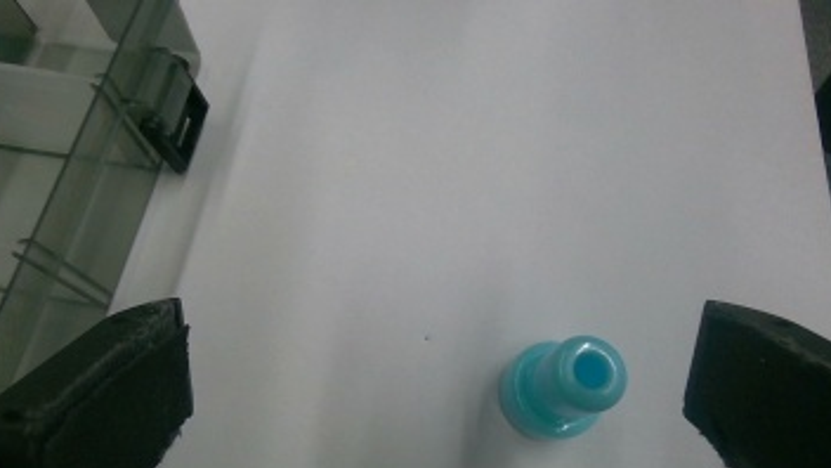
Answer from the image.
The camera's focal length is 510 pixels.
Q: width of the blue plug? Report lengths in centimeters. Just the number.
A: 2.6
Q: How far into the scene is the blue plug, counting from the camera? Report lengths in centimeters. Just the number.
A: 11.5
